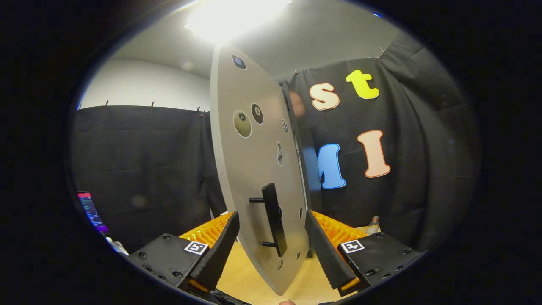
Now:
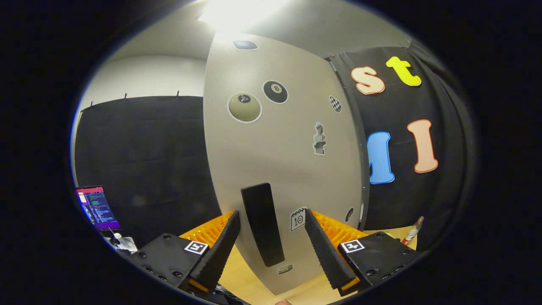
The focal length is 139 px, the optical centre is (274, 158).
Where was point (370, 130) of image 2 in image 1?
[321, 142]
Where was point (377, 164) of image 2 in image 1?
[328, 171]
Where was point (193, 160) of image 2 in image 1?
[165, 170]
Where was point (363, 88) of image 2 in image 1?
[318, 105]
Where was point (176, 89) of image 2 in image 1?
[151, 99]
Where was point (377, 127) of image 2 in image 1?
[327, 140]
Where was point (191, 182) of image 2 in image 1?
[164, 191]
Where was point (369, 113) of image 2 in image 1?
[321, 128]
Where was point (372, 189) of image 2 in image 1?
[324, 194]
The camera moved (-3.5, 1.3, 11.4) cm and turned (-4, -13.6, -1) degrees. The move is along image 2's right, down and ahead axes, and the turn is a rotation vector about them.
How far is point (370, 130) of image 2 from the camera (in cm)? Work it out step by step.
Same point in image 1: (321, 142)
Lens distortion: too large to triangulate
Depth by eye ≈ 56.6 cm
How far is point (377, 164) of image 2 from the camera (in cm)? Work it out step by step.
Same point in image 1: (328, 171)
Lens distortion: too large to triangulate
Depth by eye ≈ 55.3 cm
